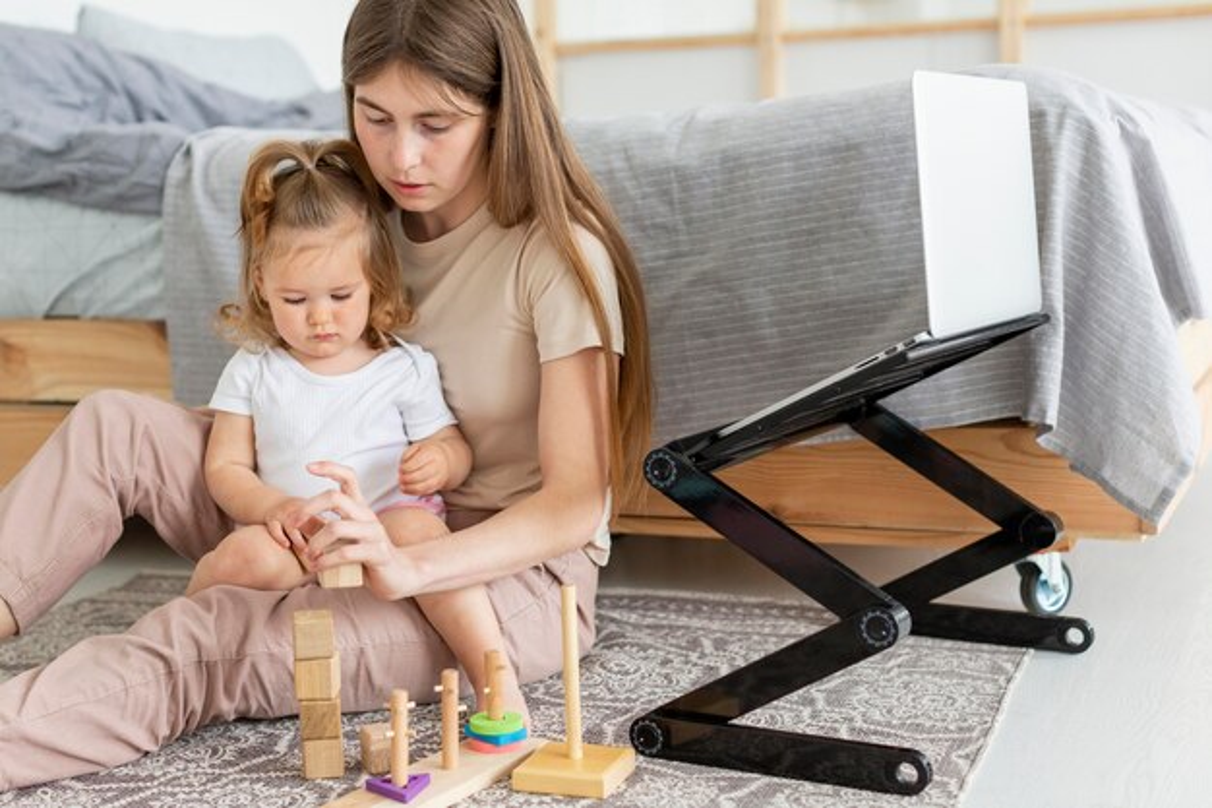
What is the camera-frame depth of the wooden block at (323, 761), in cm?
136.6
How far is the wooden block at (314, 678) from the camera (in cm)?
133.6
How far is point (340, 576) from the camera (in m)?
1.307
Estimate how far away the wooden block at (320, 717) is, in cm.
135.5
